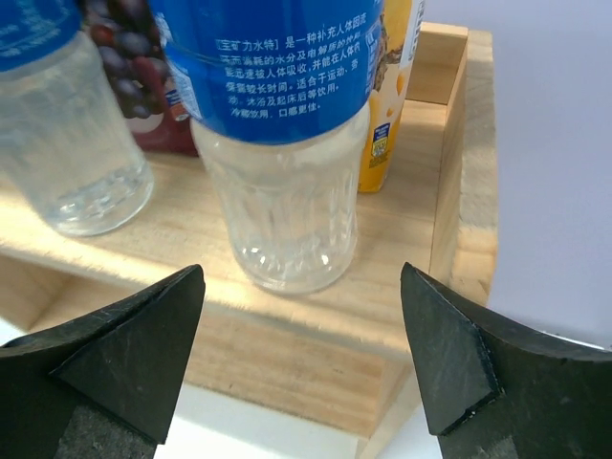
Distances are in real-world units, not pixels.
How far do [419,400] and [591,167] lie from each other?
0.326 meters

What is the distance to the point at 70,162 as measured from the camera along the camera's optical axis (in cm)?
17.3

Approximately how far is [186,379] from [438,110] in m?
0.330

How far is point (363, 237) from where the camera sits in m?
0.203

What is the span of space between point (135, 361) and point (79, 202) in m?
0.129

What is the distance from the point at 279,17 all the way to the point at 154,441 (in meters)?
0.115

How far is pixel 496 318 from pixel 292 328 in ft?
0.352

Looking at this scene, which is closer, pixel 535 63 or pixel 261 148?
pixel 261 148

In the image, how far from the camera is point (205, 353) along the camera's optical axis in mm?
380

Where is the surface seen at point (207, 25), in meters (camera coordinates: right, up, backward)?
(-0.024, 0.046, -0.085)

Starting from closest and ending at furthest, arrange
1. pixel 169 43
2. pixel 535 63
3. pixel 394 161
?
1. pixel 169 43
2. pixel 394 161
3. pixel 535 63

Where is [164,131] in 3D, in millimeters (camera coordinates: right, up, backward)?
(-90, 59, -228)

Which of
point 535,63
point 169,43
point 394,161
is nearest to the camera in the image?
point 169,43

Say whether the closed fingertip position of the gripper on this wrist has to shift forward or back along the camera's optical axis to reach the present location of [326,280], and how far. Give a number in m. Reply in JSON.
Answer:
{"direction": "forward", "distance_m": 0.030}

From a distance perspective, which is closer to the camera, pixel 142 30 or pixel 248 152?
pixel 248 152

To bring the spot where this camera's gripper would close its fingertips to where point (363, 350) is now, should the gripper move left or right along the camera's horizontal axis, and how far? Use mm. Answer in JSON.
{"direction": "right", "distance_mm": 29}

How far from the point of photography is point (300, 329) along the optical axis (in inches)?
7.01

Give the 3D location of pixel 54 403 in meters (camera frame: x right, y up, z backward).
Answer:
(-0.046, -0.031, -0.066)

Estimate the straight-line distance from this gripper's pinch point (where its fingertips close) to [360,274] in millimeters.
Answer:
48

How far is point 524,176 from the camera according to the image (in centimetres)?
41.5

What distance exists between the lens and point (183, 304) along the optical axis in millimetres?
126

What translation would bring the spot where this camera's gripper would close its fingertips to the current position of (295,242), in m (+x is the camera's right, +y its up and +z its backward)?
(-0.002, 0.012, -0.005)

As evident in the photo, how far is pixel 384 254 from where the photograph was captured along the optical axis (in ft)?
0.637

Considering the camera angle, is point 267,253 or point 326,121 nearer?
point 326,121

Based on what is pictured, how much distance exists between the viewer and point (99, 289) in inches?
16.83

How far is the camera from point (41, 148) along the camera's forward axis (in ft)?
0.535
